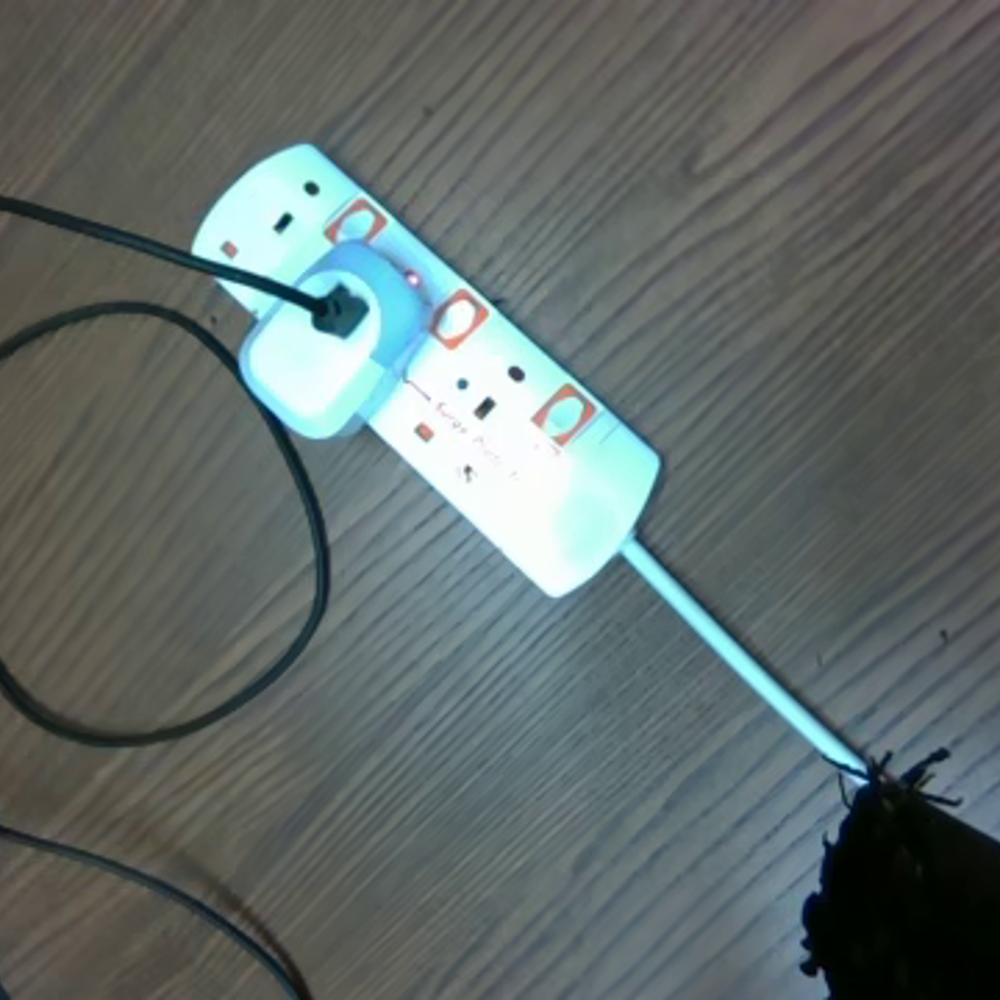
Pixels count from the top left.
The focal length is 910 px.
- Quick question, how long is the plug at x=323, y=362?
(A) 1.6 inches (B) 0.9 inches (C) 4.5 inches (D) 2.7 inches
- (D)
